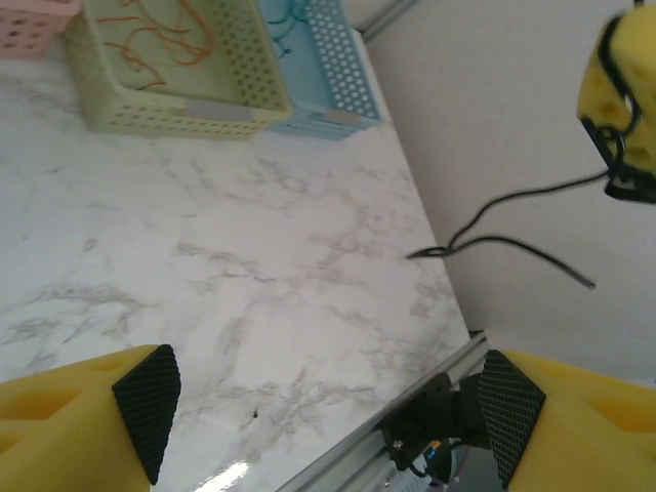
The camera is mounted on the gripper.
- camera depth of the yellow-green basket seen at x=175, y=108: 35.8cm
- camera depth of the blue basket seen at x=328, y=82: 68.8cm
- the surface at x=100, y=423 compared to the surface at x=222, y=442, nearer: The surface at x=100, y=423
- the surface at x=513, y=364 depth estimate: 8.3cm
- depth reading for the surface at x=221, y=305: 42.1cm
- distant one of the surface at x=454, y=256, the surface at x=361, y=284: The surface at x=454, y=256
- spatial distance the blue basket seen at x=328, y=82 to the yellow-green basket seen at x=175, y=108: 39.1cm
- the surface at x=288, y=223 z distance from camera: 53.1cm
